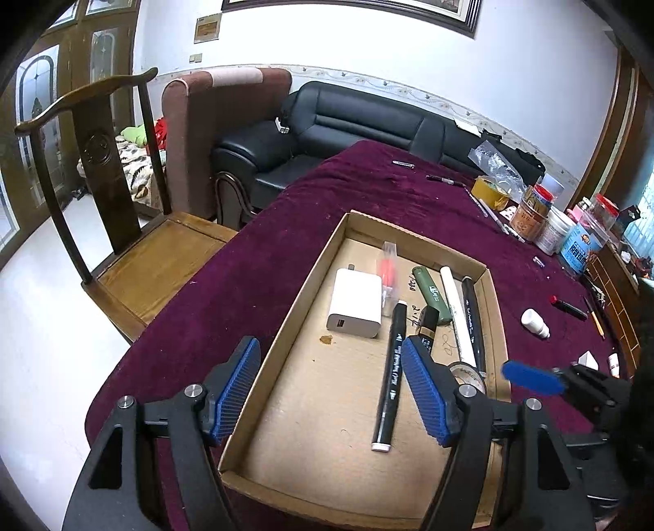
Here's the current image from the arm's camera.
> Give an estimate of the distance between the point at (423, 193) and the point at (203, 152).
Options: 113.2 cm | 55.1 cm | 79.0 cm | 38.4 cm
113.2 cm
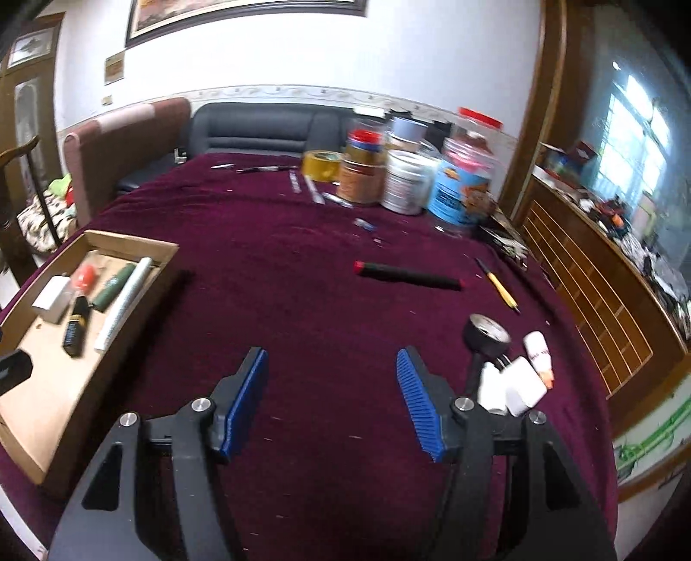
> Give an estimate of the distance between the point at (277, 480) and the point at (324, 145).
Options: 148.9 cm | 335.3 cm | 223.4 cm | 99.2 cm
148.9 cm
